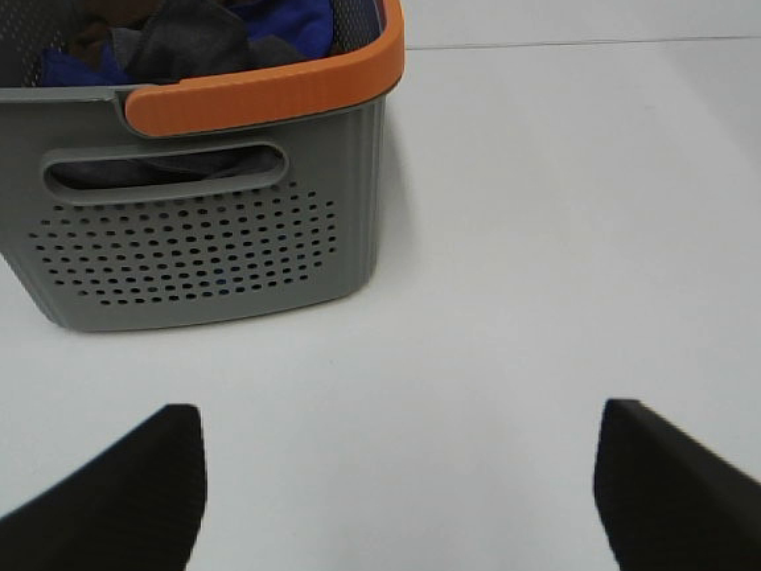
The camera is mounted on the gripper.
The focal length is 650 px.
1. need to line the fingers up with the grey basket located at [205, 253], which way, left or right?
Left
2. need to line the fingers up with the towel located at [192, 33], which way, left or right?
Left
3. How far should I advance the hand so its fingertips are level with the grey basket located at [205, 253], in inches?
11 in
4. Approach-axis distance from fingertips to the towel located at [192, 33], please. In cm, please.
37 cm
